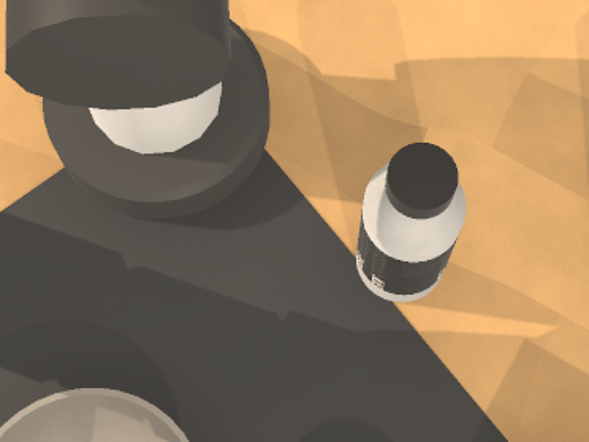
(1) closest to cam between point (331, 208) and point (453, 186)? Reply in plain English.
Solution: Of point (331, 208) and point (453, 186), nearest the camera position is point (453, 186).
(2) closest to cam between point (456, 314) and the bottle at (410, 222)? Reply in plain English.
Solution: Of point (456, 314) and the bottle at (410, 222), nearest the camera position is the bottle at (410, 222).
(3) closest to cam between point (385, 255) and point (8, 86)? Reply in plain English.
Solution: Of point (385, 255) and point (8, 86), nearest the camera position is point (385, 255).
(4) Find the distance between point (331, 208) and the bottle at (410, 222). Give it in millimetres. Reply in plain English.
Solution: Between point (331, 208) and the bottle at (410, 222), the distance is 121mm.
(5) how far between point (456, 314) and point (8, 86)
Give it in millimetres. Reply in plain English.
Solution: Between point (456, 314) and point (8, 86), the distance is 266mm.
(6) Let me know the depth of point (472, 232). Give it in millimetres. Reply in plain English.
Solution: Seen from the camera, point (472, 232) lies at a depth of 632mm.
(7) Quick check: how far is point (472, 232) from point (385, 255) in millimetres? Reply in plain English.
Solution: The vector from point (472, 232) to point (385, 255) has a length of 96mm.
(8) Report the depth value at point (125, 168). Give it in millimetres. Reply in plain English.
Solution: The depth of point (125, 168) is 605mm.
